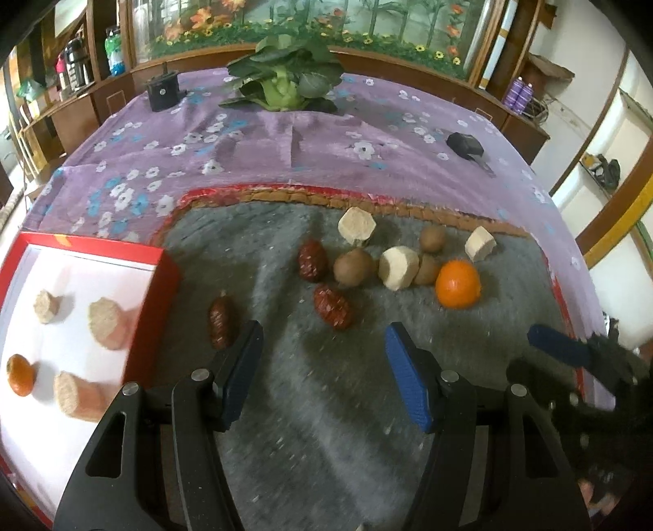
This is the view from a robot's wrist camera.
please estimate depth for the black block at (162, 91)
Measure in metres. 0.276
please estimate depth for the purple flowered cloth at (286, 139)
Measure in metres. 0.253
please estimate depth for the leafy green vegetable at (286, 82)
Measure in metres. 0.256
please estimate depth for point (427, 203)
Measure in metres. 0.217
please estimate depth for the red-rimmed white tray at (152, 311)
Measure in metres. 0.114
